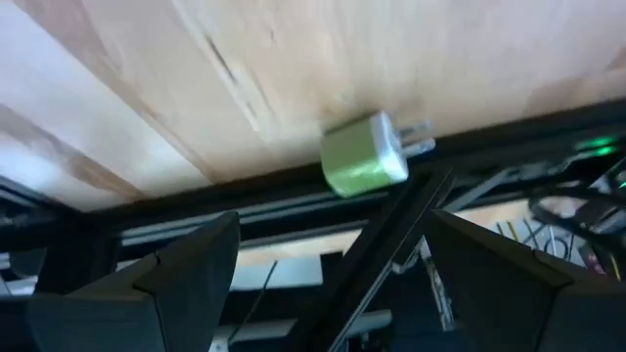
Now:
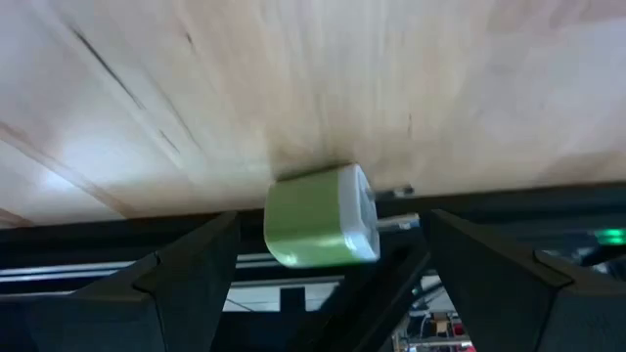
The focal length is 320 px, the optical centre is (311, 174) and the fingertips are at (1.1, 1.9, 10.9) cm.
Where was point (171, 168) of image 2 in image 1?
[251, 133]
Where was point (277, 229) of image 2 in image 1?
[332, 165]
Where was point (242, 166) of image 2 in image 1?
[300, 126]
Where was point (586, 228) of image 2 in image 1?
[570, 143]
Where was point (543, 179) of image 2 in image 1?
[529, 109]
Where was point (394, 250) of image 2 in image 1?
[419, 176]
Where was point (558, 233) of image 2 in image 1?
[548, 149]
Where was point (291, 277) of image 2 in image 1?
[344, 214]
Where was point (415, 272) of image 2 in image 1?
[435, 192]
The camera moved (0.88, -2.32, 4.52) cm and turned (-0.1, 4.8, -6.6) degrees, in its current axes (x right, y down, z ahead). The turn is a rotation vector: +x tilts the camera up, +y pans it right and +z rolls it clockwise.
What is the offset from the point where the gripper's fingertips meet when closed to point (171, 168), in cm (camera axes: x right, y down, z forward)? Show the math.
In image 1: (251, 133)
Lens distortion: small
Corrected for the turn = (251, 133) rotated by (0.1, -4.8, 6.6) degrees = (228, 123)
Shift in x = 228 - 171 = 57 px
Pixels from centre = 228 - 311 = -83 px
Depth = (focal length * move right - pixels from centre * move ahead) / shift = (320 * 0.88 - (-83) * 4.52) / 57 = (281.6 - (-375.16)) / 57 = 656.76 / 57 = 11.5 cm
Right of the camera = (x - centre x) * depth / focal length = (171 - 311) * 11.5 / 320 = -5.0 cm
Down from the camera = (y - centre y) * depth / focal length = (168 - 174) * 11.5 / 320 = -0.2 cm
Offset = (right, down, depth) - fingertips = (-5.0, -0.2, 11.5) - (1.1, 1.9, 10.9) = (-6.1, -2.1, 0.6) cm
Between the fingers? no
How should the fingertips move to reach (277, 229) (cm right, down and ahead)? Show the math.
In image 1: (332, 165)
Lens distortion: small
Corrected for the turn = (332, 165) rotated by (0.1, -4.8, 6.6) degrees = (306, 165)
Shift in y = 165 - 229 = -64 px
Pixels from centre = 165 - 174 = -9 px
Depth = (focal length * move down - pixels from centre * move ahead) / shift = (320 * (-2.32) - (-9) * 4.52) / (-64) = (-742.4 - (-40.68)) / (-64) = -701.72 / (-64) = 11.0 cm
Right of the camera = (x - centre x) * depth / focal length = (277 - 311) * 11.0 / 320 = -1.2 cm
Down from the camera = (y - centre y) * depth / focal length = (229 - 174) * 11.0 / 320 = 1.9 cm
Offset = (right, down, depth) - fingertips = (-1.2, 1.9, 11.0) - (1.1, 1.9, 10.9) = (-2.3, 0.0, 0.1) cm
Between the fingers? maybe
